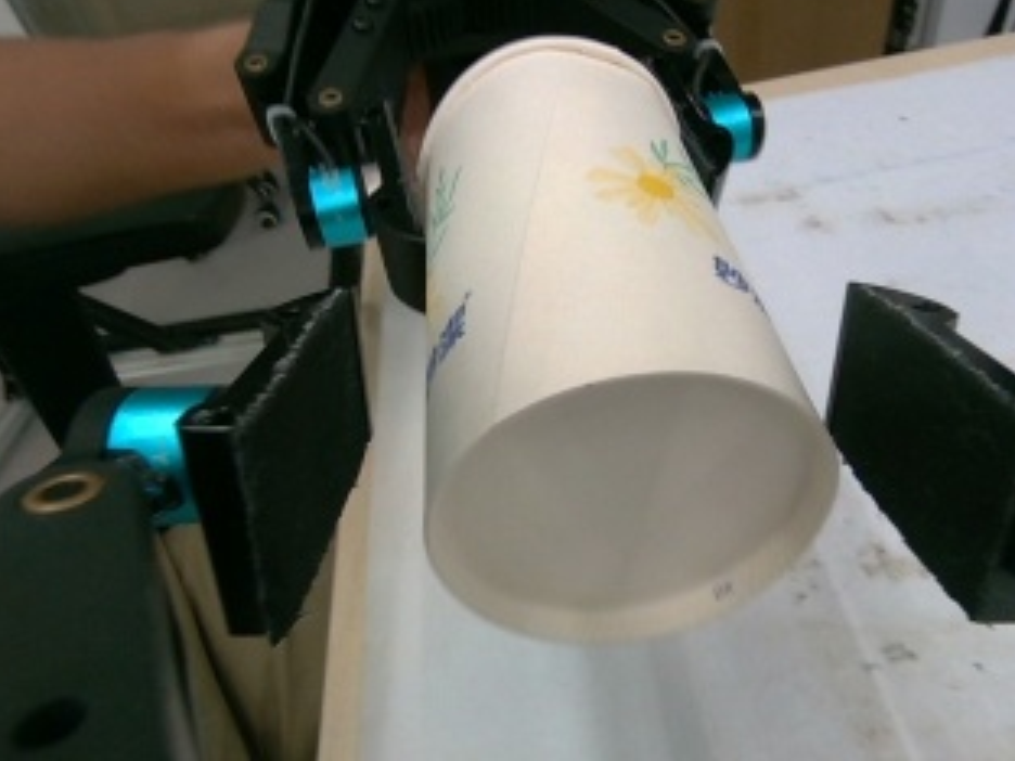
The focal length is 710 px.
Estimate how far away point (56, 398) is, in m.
0.444
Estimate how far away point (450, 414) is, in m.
0.082
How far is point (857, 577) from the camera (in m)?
0.227
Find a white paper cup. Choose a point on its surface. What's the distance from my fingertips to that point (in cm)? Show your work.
Where the fingertips would meet: pixel (598, 411), depth ≈ 11.2 cm
White paper cup: pixel (632, 453), depth ≈ 8.0 cm
Forward = object depth − fingertip depth = 8.0 − 11.2 = -3.2 cm
Right of the fingertips ≈ 0.1 cm
Down from the fingertips ≈ 0.3 cm
Distance = √(forward² + right² + down²) = √((-3.2)² + 0.1² + 0.3²) = 3.2 cm
